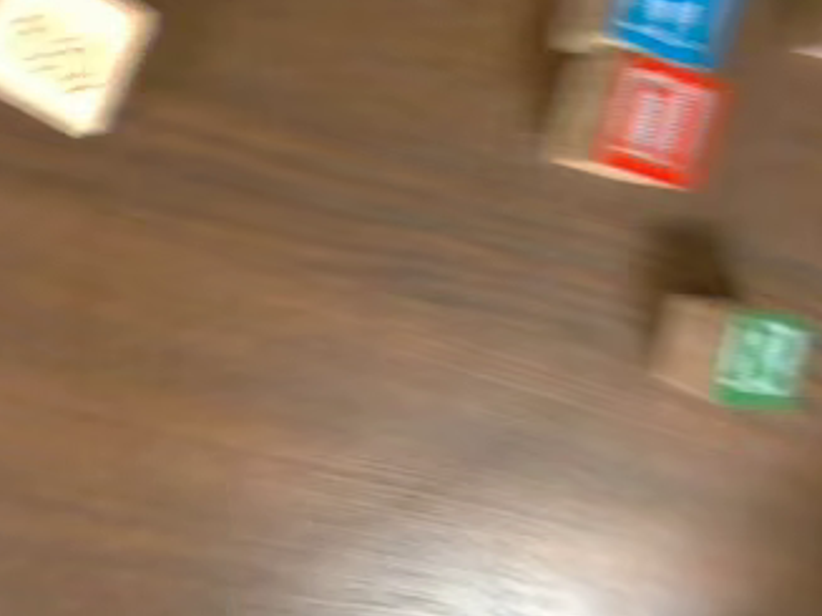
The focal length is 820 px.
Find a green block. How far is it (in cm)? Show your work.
Pixel: (765, 353)
Edges: (755, 407), (769, 312)
Apparent size = sqrt((769 - 755)**2 + (407 - 312)**2) = 96 px
Real size ~ 3.1 cm
Distance from the camera = focal length * real size / apparent size = 820 * 3.1 / 96 = 26.5 cm
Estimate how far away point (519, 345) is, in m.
0.27
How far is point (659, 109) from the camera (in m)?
0.23
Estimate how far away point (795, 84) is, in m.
0.27
